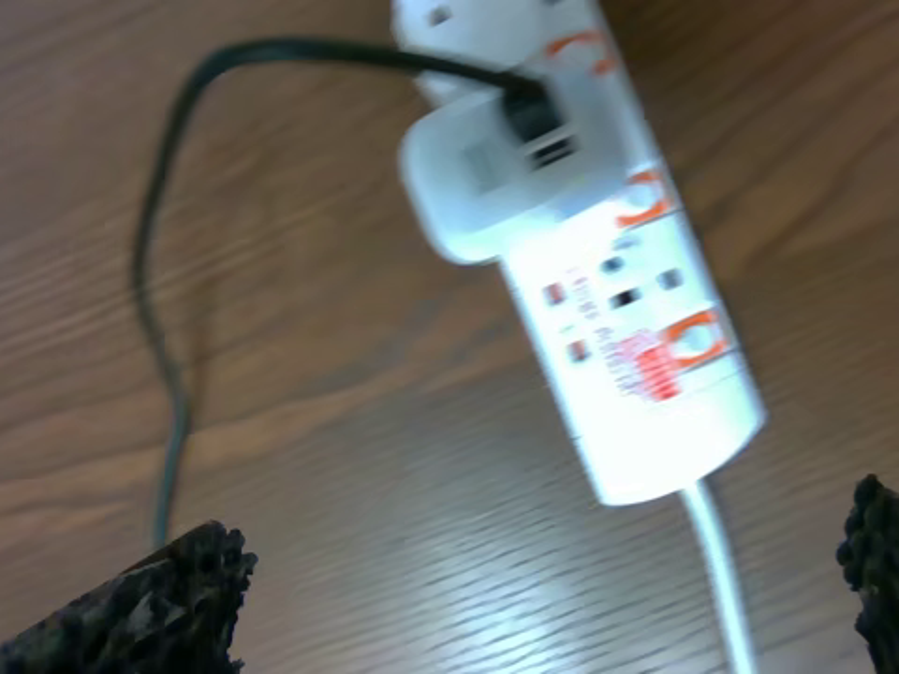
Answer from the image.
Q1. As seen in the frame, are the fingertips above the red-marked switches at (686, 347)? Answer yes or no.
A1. no

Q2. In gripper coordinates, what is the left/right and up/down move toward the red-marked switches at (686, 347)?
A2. right 5.8 cm; down 2.2 cm

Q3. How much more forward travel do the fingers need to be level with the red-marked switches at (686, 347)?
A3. 12.2 cm

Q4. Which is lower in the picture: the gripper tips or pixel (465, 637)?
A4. pixel (465, 637)

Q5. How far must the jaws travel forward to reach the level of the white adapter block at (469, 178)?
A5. 11.5 cm

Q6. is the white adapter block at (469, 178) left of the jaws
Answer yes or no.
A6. yes

